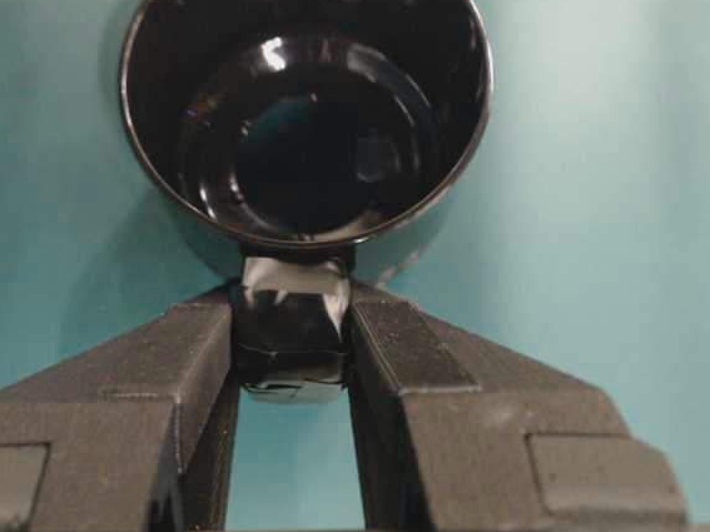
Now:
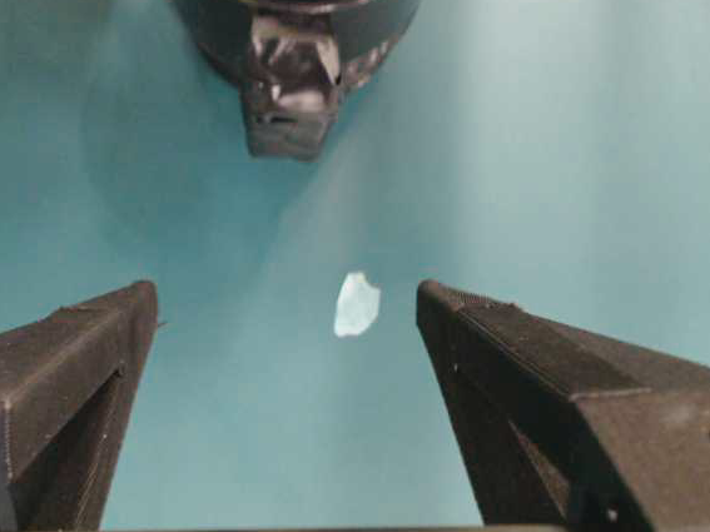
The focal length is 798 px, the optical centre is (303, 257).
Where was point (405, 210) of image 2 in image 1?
hidden
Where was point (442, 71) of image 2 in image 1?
[478, 252]
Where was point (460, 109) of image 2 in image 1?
[502, 296]
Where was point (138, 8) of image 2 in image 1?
[119, 192]
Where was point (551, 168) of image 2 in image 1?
[617, 364]
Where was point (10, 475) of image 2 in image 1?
on the gripper
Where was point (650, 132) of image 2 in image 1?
out of view
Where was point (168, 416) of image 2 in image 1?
out of view
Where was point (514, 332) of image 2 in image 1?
on the gripper
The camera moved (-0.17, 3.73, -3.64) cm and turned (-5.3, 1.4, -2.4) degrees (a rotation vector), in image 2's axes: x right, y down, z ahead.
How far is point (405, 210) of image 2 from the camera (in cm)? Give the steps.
Same point in image 1: hidden, so can't triangulate
Depth ≈ 22.9 cm
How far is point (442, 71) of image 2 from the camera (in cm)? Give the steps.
Same point in image 1: (478, 252)
Lens distortion: small
Without the rotation = (478, 252) rotated by (5.3, -1.4, 2.4) degrees = (460, 185)
Parallax in y = 185 - 71 = 114 px
Pixels from centre = 185 - 257 = -72 px
Depth = (focal length · move down - pixels from centre · move ahead) / parallax = (798 · 3.73 - (-72) · (-3.64)) / 114 = (2976.54 - 262.08) / 114 = 2714.46 / 114 = 23.8 cm
